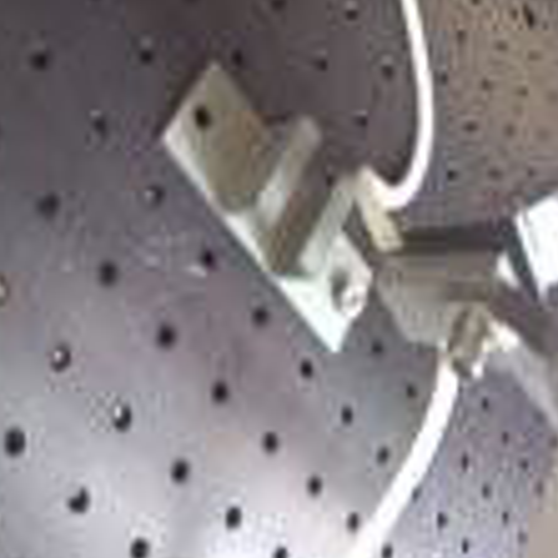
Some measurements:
Between point x=67, y=27 and point x=279, y=324, what's closest to the camera?
Answer:
Point x=67, y=27.
Depth reading at point x=424, y=158? [centimeters]
Answer:
Around 21.7 cm.
What's the depth of point x=57, y=304 in this frame? [centimeters]
Answer:
Around 15.0 cm.
How far away from the viewer does point x=299, y=339 sit? [centimeters]
Answer:
Around 19.2 cm.
how far is point x=299, y=339 from point x=424, y=158 in real life
[centimeters]
Answer:
Around 8.2 cm.
